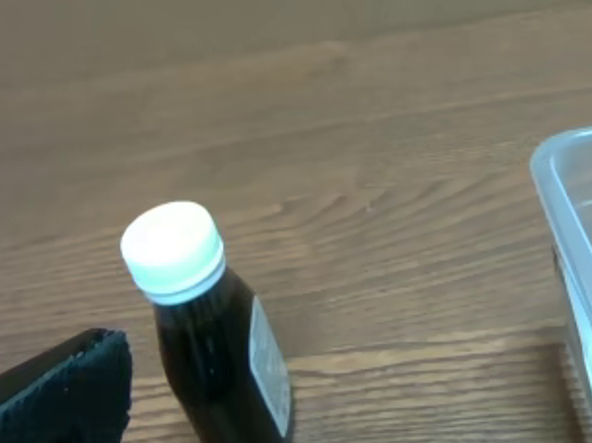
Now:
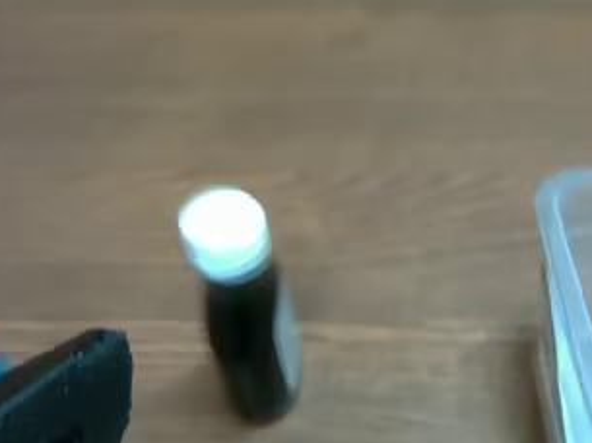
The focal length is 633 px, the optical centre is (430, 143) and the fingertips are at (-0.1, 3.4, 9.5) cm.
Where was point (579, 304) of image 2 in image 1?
out of view
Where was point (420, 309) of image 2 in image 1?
[425, 325]
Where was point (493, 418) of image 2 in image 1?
[524, 436]
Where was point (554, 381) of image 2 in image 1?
[585, 380]
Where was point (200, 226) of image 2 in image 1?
[144, 245]
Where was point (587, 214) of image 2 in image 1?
out of view
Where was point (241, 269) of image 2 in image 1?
[196, 288]
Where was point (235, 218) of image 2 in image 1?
[183, 231]
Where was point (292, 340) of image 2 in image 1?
[278, 378]
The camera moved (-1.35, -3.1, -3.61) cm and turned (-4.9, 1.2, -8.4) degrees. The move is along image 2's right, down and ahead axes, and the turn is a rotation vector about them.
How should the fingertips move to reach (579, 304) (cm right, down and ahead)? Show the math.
Match in image 1: out of view, so can't triangulate
Depth ~ 23.0 cm
Right of the camera = (x - centre x) * depth / focal length = (579 - 430) * 23.0 / 633 = 5.4 cm
Down from the camera = (y - centre y) * depth / focal length = (304 - 143) * 23.0 / 633 = 5.8 cm
Offset = (right, down, depth) - fingertips = (5.4, 5.8, 23.0) - (-0.1, 3.4, 9.5) = (5.5, 2.4, 13.5) cm
Between the fingers? no
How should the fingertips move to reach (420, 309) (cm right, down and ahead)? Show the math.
Match in image 1: (425, 325)
Lens distortion: small
Without the rotation = (425, 325) rotated by (4.9, -1.2, 8.4) degrees = (390, 264)
Shift in y = 264 - 309 = -45 px
Pixels from centre = 264 - 143 = 121 px
Depth = (focal length * move down - pixels from centre * move ahead) / shift = (633 * (-3.1) - 121 * (-3.61)) / (-45) = (-1962.3 - (-436.81)) / (-45) = -1525.49 / (-45) = 33.9 cm
Right of the camera = (x - centre x) * depth / focal length = (420 - 430) * 33.9 / 633 = -0.5 cm
Down from the camera = (y - centre y) * depth / focal length = (309 - 143) * 33.9 / 633 = 8.9 cm
Offset = (right, down, depth) - fingertips = (-0.5, 8.9, 33.9) - (-0.1, 3.4, 9.5) = (-0.4, 5.5, 24.4) cm
Between the fingers? no
